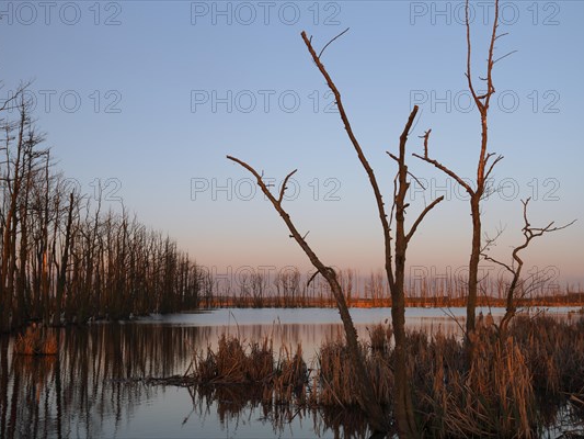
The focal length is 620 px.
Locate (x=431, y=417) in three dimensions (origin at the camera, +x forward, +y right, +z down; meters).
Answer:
(7.09, 1.58, 2.25)

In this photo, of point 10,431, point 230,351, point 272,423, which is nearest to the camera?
point 10,431

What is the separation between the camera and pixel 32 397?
353 inches

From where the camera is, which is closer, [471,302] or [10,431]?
[10,431]

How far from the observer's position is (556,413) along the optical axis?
8.40m

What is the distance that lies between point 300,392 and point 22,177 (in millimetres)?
16452

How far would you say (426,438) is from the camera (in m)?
6.90

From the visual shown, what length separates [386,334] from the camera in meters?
18.6

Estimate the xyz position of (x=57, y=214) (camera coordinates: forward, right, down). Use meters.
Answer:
(31.07, -11.63, -0.24)

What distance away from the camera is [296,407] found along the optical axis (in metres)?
8.99

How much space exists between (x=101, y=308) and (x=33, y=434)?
35.7 m

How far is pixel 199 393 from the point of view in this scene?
33.9 feet

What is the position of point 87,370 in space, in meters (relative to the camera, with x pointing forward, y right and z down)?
(12.50, -4.09, 3.01)

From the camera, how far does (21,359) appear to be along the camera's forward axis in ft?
46.5

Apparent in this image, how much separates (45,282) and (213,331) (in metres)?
8.33

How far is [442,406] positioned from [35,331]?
11591 mm

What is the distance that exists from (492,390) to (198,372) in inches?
236

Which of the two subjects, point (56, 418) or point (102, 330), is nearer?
point (56, 418)

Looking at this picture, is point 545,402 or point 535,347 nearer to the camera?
point 545,402

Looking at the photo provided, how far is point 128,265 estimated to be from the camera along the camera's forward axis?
46871 mm

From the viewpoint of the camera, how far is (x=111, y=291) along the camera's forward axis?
4027cm

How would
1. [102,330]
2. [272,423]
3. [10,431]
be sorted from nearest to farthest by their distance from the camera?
[10,431]
[272,423]
[102,330]

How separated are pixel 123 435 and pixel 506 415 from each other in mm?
4184
